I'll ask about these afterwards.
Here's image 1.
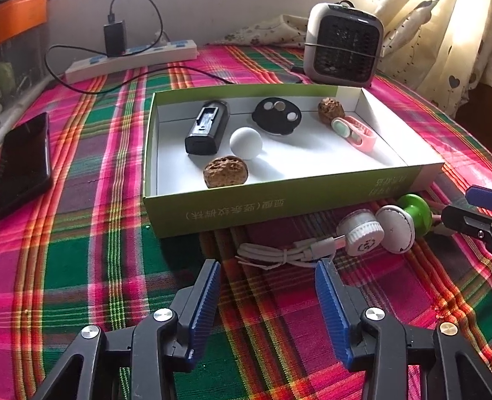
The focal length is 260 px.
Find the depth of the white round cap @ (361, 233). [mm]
Around 135mm.

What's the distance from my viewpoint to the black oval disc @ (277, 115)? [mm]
Around 231mm.

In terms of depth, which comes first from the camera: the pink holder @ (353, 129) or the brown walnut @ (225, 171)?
The brown walnut.

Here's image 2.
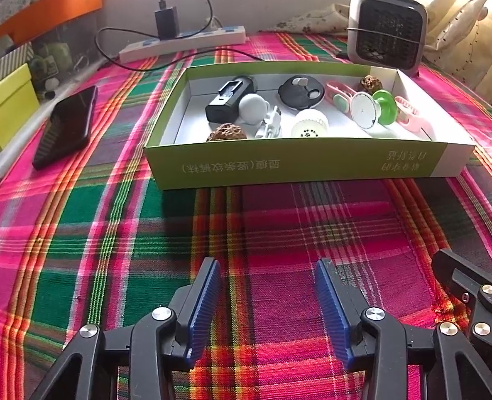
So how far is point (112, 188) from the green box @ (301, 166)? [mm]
Around 138mm.

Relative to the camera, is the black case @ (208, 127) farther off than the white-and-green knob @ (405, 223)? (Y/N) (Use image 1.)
Y.

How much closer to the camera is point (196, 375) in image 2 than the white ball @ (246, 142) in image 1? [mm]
104mm.

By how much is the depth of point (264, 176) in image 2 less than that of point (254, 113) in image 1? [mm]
80mm.

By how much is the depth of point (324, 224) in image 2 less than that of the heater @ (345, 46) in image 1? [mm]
167mm.

